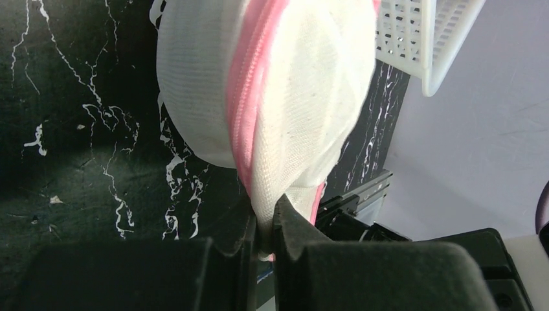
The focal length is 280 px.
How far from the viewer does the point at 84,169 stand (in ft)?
0.521

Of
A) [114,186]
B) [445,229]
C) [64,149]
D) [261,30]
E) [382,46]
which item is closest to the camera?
[261,30]

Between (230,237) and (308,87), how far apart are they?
6.6cm

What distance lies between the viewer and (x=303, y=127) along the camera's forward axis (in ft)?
0.388

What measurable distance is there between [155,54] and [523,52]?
0.612m

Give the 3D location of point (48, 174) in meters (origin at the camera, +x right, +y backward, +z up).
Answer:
(-0.117, -0.146, -0.009)

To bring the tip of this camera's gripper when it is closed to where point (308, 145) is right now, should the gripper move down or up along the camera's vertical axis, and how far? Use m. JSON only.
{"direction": "up", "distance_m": 0.023}

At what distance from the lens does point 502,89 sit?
504 millimetres

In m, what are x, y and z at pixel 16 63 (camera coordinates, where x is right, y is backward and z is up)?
(-0.113, -0.123, 0.042)

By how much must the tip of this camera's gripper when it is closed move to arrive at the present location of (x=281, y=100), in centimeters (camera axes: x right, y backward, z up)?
(0.7, 4.4, 4.0)

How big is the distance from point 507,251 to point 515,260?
1.3 cm

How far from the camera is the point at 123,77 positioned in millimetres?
159

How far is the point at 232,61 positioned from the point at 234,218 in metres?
0.055

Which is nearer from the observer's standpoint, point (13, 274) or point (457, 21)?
point (13, 274)

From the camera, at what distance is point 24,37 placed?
12.3cm

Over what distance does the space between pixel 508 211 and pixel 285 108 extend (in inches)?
24.79

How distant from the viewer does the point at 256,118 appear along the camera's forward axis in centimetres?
10.0

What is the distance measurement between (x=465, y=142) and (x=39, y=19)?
0.657 m

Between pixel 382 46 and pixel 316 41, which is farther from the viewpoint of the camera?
pixel 382 46

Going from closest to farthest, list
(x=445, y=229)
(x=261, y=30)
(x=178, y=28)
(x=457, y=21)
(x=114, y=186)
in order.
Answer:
(x=261, y=30) < (x=178, y=28) < (x=114, y=186) < (x=457, y=21) < (x=445, y=229)

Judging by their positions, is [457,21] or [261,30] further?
[457,21]

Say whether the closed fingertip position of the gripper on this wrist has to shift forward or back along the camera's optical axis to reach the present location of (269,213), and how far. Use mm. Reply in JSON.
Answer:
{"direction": "back", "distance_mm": 38}

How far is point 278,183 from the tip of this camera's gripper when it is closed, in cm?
3.6

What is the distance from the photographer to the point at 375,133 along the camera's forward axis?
50.7cm

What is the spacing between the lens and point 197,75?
111 mm

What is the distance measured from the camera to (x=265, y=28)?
90 millimetres

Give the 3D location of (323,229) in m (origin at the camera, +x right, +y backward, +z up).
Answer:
(0.086, -0.447, -0.113)
